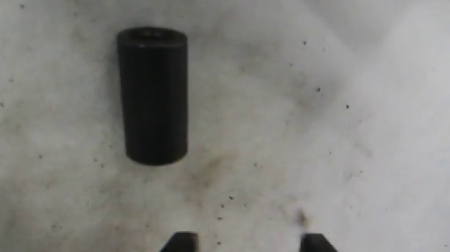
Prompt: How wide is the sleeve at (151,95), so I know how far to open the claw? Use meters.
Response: Roughly 0.017 meters.

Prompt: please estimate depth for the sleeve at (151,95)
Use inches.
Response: Roughly 4.4 inches.

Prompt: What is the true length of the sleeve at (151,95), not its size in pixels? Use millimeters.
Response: Roughly 37 millimeters.

